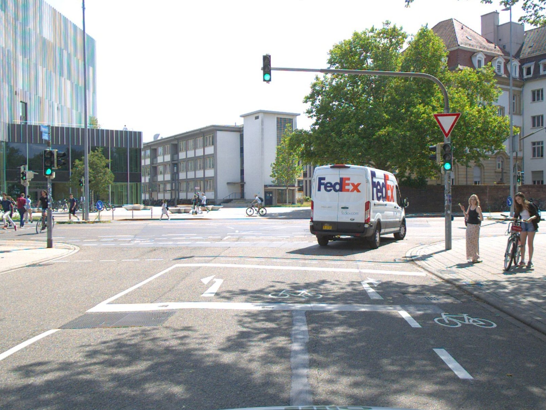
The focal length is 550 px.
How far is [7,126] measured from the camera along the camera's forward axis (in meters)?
69.0

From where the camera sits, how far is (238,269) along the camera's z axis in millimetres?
12269

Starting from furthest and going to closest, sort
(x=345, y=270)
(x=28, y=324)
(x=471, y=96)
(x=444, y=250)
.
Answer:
(x=471, y=96)
(x=444, y=250)
(x=345, y=270)
(x=28, y=324)

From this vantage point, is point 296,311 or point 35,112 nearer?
point 296,311

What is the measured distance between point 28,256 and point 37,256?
0.24 metres

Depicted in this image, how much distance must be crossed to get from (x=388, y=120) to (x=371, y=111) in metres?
1.61

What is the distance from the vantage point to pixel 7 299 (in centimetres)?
918

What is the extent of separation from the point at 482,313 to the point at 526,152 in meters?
68.0

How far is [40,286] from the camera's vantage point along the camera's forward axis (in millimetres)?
10787

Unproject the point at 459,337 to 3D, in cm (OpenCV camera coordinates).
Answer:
(219, 147, 637)

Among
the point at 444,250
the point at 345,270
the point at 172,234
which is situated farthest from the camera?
the point at 172,234

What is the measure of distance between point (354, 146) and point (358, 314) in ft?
120

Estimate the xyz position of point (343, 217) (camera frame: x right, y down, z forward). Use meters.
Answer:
(2.15, 0.36, 16.78)

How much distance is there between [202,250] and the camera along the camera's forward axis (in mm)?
17063

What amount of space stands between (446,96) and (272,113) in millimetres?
35781

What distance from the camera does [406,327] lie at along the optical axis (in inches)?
265

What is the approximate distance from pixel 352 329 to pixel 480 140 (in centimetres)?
4032

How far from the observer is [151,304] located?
8.29 metres

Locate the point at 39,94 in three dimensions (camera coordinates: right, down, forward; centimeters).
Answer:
(-3211, -1447, 7746)

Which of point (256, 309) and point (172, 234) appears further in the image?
point (172, 234)

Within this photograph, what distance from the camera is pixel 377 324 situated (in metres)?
6.99

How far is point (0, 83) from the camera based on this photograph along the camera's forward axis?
67768 millimetres

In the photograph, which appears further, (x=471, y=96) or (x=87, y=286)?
(x=471, y=96)
